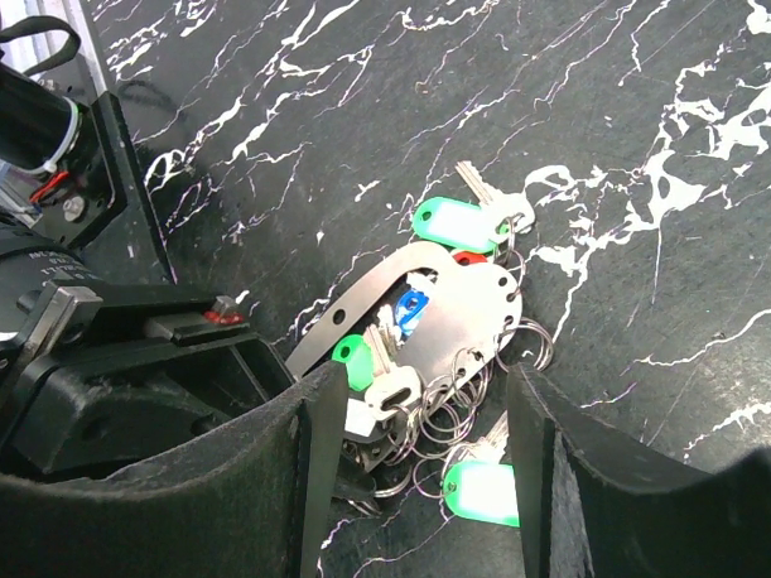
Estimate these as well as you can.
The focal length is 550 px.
Quick check: width of the green-tagged key seen at <449, 221> (centimeters)?
~2.2 centimetres.
Looking at this photo, what's the depth of the green-tagged key seen at <449, 221> (centimeters)?
~25.5 centimetres.
